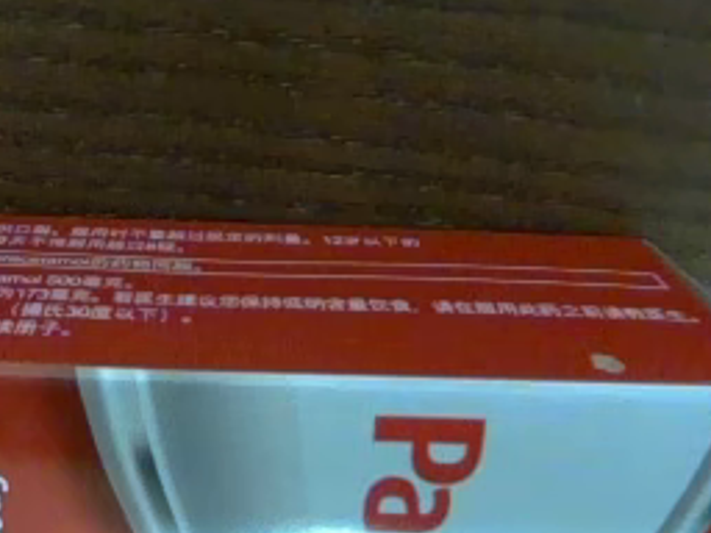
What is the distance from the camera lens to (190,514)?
70 mm

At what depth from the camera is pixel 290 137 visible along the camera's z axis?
0.09 m

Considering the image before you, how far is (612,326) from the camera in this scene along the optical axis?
80 millimetres

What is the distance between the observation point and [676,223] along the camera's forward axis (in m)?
0.10

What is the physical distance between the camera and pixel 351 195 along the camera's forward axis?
0.09 meters

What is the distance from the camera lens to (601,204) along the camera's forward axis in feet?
0.32

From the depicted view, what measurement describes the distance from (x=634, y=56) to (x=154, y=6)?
1.78 inches

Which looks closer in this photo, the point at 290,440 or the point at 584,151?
the point at 290,440

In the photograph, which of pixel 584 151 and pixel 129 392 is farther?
pixel 584 151

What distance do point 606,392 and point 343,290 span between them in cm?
2.3

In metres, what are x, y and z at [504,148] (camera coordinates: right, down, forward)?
(0.014, -0.012, 0.093)

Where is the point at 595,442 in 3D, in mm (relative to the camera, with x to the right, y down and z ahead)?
(18, 13, 73)

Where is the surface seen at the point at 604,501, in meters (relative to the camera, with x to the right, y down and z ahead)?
(0.019, 0.018, 0.075)

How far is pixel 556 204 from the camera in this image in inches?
3.80

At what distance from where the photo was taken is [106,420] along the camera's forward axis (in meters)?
0.07

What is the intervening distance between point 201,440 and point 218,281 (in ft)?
0.05

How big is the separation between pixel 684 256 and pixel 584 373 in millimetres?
34

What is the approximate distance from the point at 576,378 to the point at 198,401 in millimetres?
28

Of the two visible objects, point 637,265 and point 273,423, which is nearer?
point 273,423

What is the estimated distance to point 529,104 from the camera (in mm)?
91

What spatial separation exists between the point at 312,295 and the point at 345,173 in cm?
1.8
